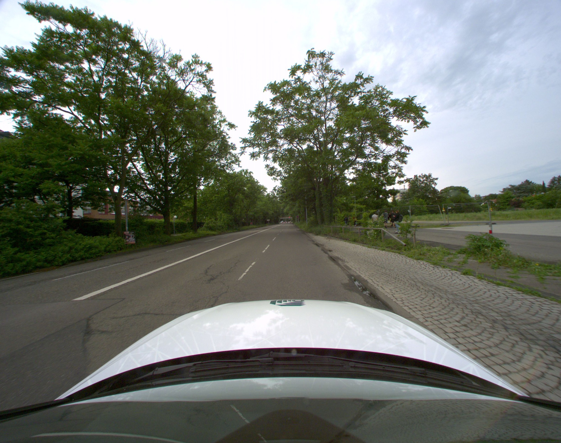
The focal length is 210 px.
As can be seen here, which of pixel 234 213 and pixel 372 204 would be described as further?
pixel 234 213

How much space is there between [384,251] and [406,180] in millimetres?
16516

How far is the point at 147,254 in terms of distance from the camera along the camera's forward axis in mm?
11592

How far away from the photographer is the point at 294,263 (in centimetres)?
736

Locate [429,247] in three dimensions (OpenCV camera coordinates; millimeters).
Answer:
(5335, 979, 7744)

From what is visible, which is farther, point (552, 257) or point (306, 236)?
point (306, 236)

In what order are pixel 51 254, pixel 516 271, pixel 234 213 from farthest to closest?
pixel 234 213, pixel 51 254, pixel 516 271

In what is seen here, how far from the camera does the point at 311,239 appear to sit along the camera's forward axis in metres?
16.2

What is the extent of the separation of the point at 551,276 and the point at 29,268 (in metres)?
16.2

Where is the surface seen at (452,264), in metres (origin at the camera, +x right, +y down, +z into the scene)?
(4.45, 1.15, 5.55)

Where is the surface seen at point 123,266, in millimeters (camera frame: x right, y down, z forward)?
(-6360, 1800, 8306)

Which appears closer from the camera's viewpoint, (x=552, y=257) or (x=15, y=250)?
(x=552, y=257)

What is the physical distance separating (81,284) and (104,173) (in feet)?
39.8

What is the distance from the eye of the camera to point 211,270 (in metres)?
6.49

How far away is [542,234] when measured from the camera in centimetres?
911

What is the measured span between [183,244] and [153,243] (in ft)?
8.52

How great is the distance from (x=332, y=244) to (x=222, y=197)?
35.5 metres

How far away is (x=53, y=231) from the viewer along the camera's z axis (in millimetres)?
10282

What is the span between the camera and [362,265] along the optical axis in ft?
21.4

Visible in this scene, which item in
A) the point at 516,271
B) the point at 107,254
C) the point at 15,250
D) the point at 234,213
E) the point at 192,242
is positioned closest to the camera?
the point at 516,271

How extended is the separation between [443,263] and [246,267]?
18.5 feet

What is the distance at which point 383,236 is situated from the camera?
12113mm

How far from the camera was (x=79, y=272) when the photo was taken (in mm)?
7736
